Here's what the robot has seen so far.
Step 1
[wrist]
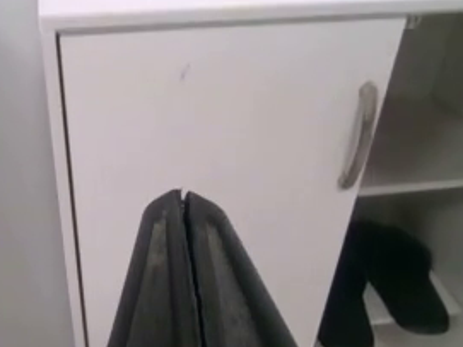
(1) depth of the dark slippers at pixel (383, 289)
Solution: approximately 760 mm
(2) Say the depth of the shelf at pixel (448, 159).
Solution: approximately 641 mm
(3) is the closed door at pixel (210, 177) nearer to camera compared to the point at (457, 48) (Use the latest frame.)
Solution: yes
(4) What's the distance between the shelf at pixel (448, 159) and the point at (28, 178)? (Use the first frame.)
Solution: approximately 487 mm
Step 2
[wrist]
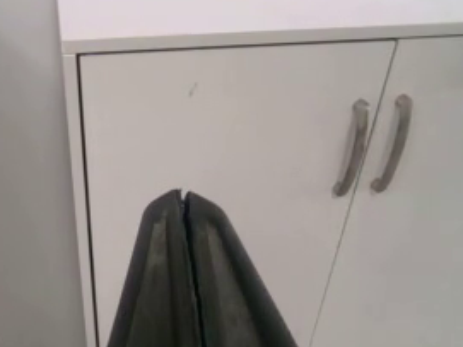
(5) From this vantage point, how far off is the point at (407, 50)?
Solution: approximately 463 mm
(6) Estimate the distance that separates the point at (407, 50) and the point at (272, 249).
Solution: approximately 202 mm
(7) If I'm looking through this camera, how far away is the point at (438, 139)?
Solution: approximately 522 mm
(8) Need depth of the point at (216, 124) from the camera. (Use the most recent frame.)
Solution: approximately 446 mm
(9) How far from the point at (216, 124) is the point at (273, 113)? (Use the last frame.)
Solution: approximately 46 mm
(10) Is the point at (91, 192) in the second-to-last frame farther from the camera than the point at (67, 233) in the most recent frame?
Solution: no
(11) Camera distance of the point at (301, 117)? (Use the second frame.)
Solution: approximately 468 mm
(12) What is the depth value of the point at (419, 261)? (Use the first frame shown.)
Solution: approximately 789 mm
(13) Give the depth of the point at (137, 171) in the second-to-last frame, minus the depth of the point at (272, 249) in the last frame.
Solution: -129 mm
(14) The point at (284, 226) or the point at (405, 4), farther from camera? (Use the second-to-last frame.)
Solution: the point at (284, 226)
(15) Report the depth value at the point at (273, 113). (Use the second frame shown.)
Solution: approximately 458 mm
